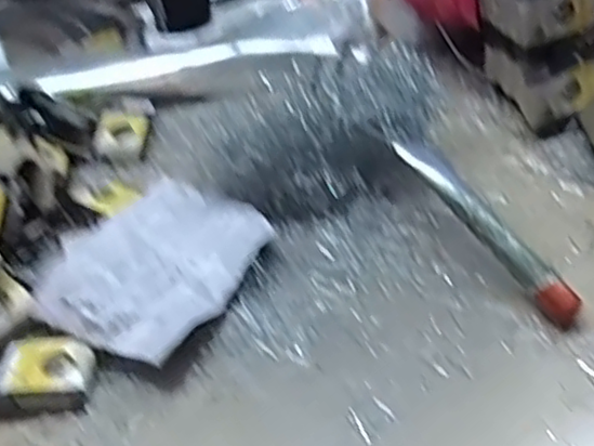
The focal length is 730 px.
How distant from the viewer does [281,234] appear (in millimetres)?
665

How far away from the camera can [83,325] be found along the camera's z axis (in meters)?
0.564

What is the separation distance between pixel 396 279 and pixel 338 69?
0.199m

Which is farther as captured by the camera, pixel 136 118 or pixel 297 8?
pixel 297 8

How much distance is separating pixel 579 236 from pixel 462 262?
107 mm

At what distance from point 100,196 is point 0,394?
0.239 m

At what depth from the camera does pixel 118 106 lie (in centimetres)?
83.3

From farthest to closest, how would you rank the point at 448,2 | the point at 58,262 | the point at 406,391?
the point at 448,2 → the point at 58,262 → the point at 406,391

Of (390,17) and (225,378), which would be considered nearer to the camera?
(225,378)

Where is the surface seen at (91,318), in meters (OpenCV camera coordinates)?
(-0.157, 0.073, 0.563)

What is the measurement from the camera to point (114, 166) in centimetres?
78.8

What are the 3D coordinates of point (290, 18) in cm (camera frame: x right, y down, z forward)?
(-0.8, -25.3, 90.3)

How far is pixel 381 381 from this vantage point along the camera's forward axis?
533 millimetres

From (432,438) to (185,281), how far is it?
9.49 inches

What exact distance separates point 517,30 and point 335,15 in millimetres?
244

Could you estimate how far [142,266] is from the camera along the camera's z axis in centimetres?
62.6

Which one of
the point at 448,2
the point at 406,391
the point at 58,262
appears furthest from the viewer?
the point at 448,2

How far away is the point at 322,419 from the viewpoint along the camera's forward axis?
516 mm

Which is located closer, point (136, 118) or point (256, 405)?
point (256, 405)

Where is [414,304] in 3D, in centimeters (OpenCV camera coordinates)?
(9.6, 6.7, 58.7)

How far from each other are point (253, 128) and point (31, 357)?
0.872ft

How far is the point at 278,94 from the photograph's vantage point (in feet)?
2.141

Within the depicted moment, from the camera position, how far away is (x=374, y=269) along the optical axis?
625 mm
